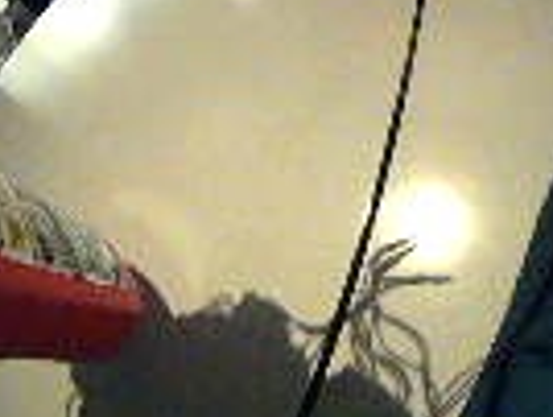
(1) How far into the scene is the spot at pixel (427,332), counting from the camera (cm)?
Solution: 13.9 centimeters
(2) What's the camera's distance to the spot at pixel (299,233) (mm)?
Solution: 174 millimeters
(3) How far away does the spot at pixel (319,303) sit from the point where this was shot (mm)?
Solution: 157 millimeters
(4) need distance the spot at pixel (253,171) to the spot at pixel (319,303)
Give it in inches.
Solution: 3.6 inches
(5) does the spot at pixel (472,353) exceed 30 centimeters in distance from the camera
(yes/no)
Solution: No
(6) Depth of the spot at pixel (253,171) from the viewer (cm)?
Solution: 19.9 centimeters
